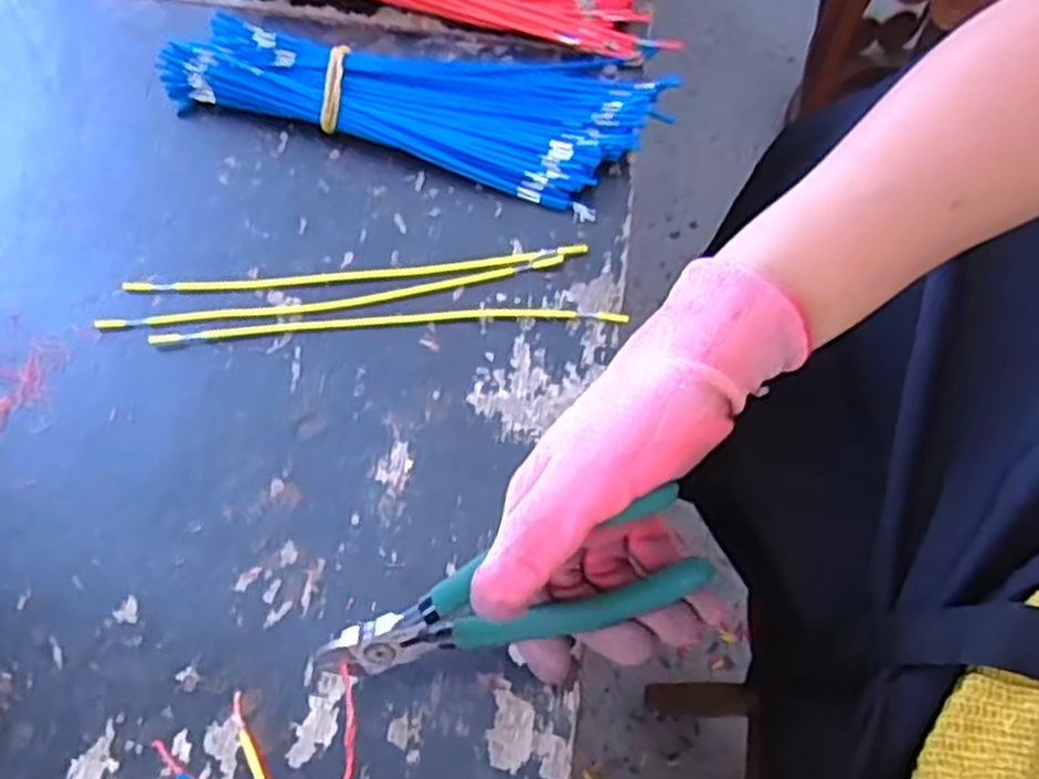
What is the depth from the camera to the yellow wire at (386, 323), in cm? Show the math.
Edges: (148, 336), (614, 314)
Real size across the view ≈ 22.8 cm
Apparent size = √((614 − 148)² + (336 − 314)²) = 467 px
Focal length ≈ 880 px
Distance = focal length × real size / apparent size = 880 × 22.8 / 467 = 43.0 cm
